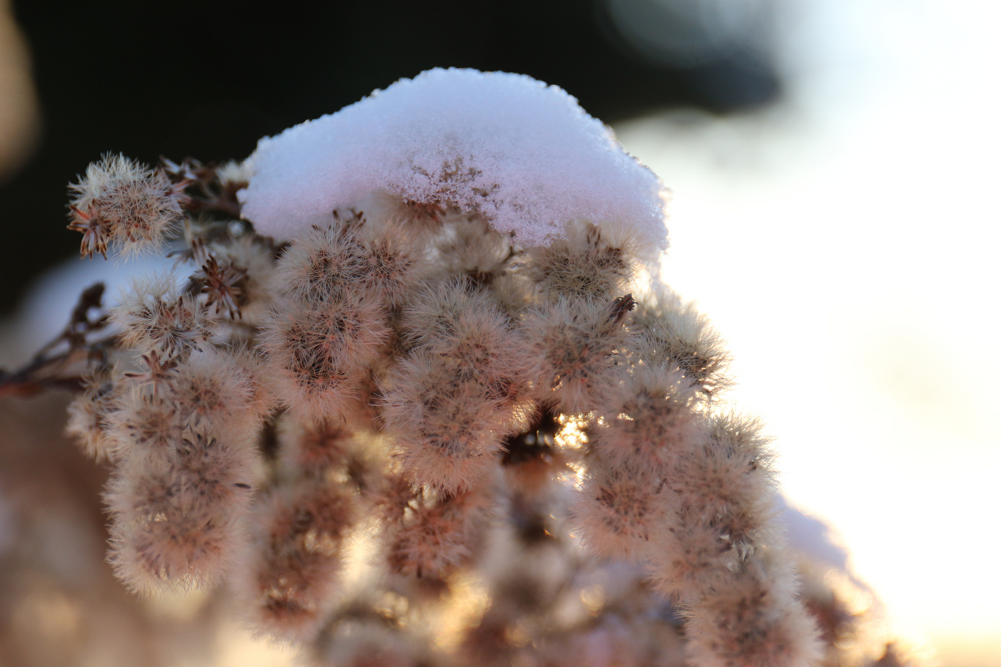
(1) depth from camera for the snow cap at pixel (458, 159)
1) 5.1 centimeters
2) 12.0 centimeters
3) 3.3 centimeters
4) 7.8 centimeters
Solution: 1
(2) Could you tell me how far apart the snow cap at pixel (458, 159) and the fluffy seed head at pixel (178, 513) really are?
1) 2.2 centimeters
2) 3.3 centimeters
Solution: 2
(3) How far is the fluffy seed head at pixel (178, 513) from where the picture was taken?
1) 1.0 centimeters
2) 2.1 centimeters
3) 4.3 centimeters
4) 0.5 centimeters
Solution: 3
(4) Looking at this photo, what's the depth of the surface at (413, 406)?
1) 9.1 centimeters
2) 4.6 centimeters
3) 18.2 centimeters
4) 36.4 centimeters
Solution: 2
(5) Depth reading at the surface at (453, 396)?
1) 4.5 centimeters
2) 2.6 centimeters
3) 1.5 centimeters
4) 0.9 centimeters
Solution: 1
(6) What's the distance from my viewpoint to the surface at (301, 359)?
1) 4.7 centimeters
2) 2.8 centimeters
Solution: 1
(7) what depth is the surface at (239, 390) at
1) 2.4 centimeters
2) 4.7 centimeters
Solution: 2
